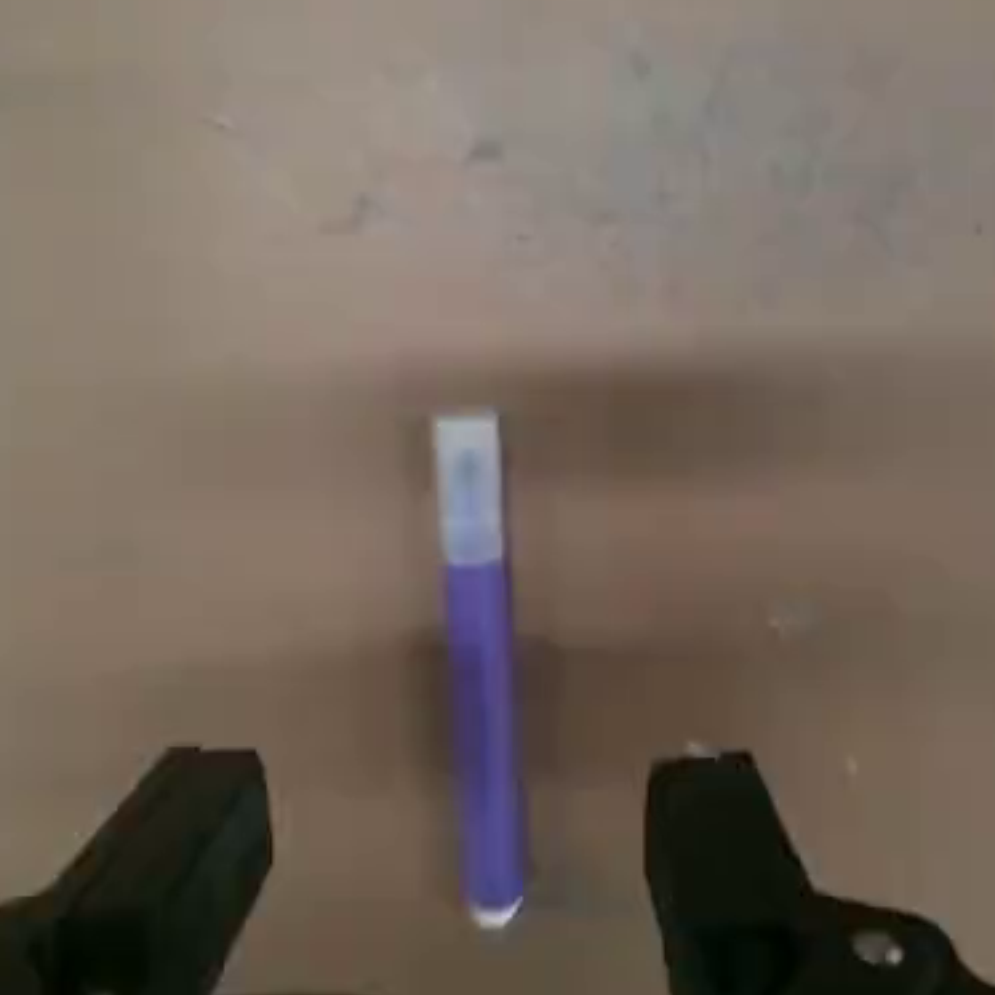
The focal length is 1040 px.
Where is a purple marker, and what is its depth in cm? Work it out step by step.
Location: (465, 436)
Edge pixels: (465, 415), (498, 926)
Apparent size = sqrt((498 - 465)^2 + (926 - 415)^2) = 512 px
True size ≈ 13.5 cm
Depth = focal length * true size / apparent size = 1040 * 13.5 / 512 = 27.4 cm
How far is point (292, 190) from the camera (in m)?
0.246
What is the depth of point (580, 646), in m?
0.263
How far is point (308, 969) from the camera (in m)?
0.282
